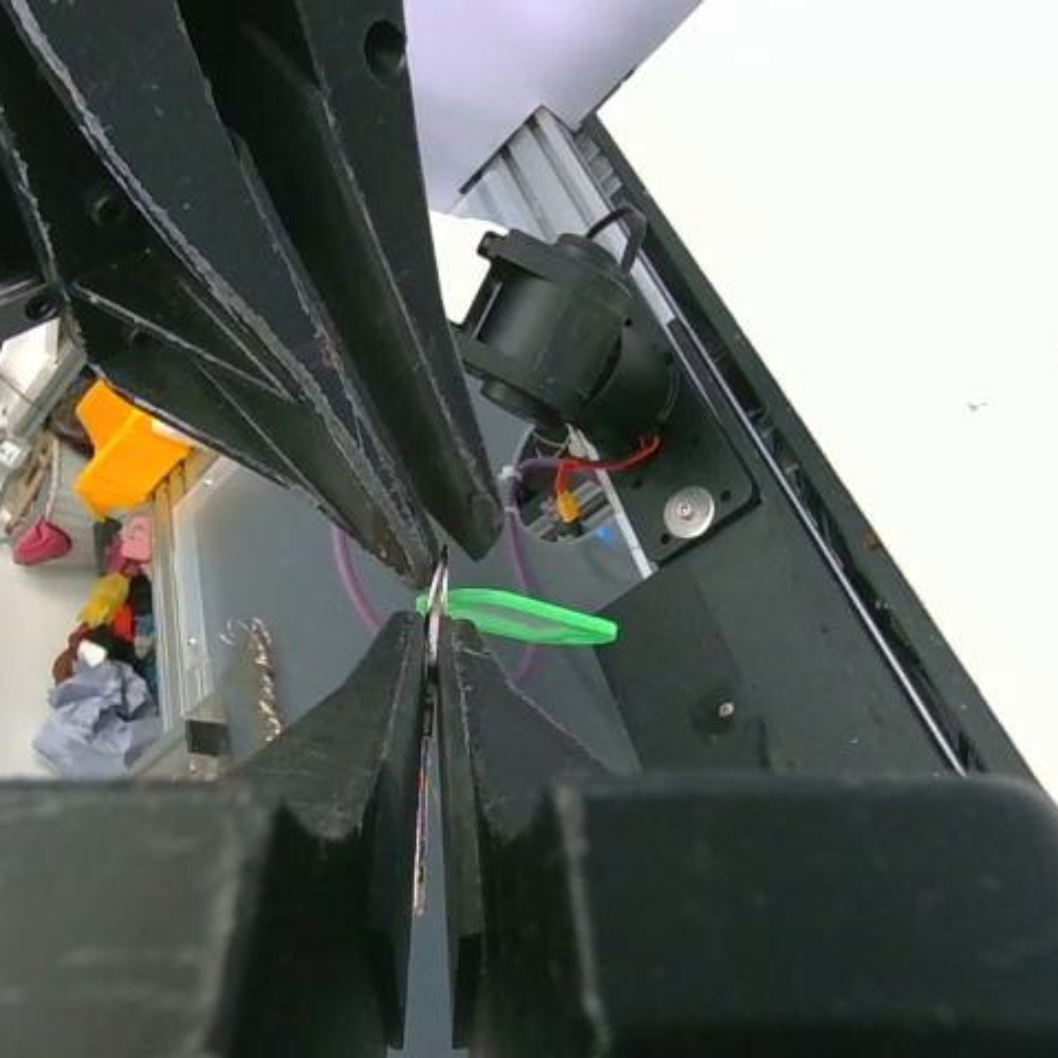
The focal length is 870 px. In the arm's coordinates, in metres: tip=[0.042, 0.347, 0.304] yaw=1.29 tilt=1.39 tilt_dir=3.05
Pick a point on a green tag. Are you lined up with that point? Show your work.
Green tag: pixel (499, 611)
Where the gripper would land, going straight down: (971, 803)
Offset right in the picture ~ -0.001 m
Offset up in the picture ~ 0.009 m
Picture right, in the arm's axes = (cos(yaw), sin(yaw)) = (cos(1.29), sin(1.29)) = (0.277, 0.961)
Picture up, in the arm's axes = (-sin(yaw), cos(yaw)) = (-0.961, 0.277)
Move = offset right * picture right + offset up * picture up = -0.001 * (0.277, 0.961) + 0.009 * (-0.961, 0.277) = (-0.009, 0.002) m
Goal = tip + move = (0.042, 0.347) + (-0.009, 0.002) = (0.033, 0.349) m
Length of the move = sqrt((-0.009)**2 + 0.002**2) = 0.009 m
Lined up (within 0.02 m)? 0.009 < 0.02, so yes
